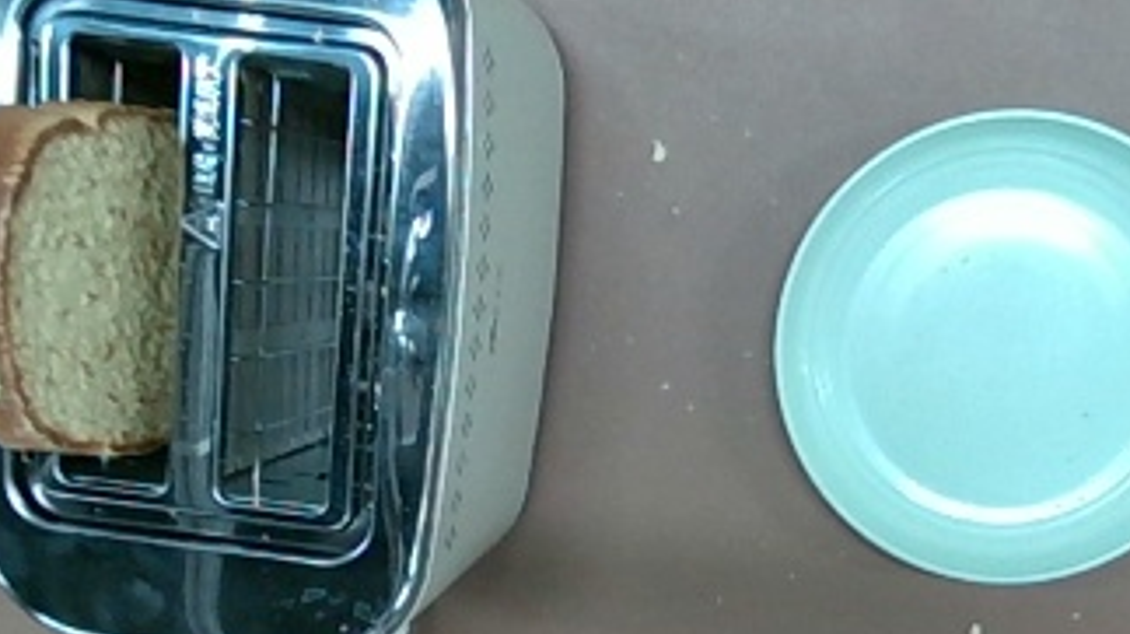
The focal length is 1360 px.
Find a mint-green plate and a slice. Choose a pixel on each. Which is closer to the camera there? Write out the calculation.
Mint-green plate: pixel (1012, 327), depth ~ 58.4 cm
Slice: pixel (71, 187), depth ~ 38.9 cm
Compare the depths: 38.9 < 58.4
Closer: slice
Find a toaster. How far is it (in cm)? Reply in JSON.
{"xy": [369, 96], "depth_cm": 40.4}
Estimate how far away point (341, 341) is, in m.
0.42
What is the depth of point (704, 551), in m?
0.61
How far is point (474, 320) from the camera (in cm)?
44.5
